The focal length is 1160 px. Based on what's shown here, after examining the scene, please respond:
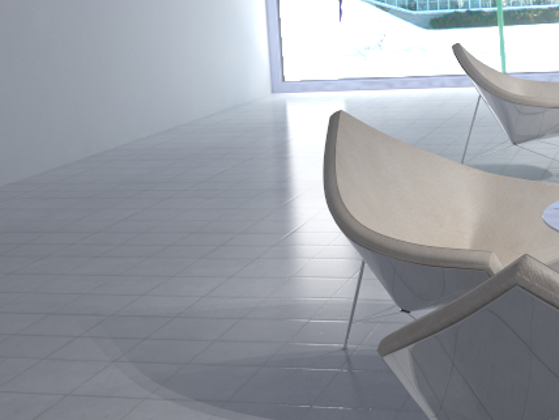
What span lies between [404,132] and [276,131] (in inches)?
42.8

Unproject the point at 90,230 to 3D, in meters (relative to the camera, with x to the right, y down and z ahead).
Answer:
(-0.92, 0.10, 5.75)

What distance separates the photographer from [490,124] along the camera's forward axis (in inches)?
334

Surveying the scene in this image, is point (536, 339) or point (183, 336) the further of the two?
point (183, 336)

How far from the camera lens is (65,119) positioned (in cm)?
801

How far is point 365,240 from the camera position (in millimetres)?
3030

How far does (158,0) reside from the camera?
369 inches

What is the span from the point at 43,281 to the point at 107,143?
386 centimetres

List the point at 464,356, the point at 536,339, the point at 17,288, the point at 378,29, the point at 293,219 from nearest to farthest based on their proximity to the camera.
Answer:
the point at 536,339
the point at 464,356
the point at 17,288
the point at 293,219
the point at 378,29

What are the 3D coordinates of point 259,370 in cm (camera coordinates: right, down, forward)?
(-6, 48, 354)

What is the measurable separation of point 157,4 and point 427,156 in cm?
607

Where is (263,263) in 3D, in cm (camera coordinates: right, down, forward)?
(-7, 22, 485)

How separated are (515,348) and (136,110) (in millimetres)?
7526

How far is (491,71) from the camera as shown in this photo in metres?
6.51

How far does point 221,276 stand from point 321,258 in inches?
17.7

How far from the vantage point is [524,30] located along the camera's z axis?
1255cm

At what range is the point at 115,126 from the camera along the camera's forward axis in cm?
870

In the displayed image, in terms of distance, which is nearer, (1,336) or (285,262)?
(1,336)

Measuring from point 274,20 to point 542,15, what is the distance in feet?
9.90

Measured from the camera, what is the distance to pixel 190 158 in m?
7.85

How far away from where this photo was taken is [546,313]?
1.61 meters

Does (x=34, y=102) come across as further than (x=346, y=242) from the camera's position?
Yes

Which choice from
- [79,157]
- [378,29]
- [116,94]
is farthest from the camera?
[378,29]
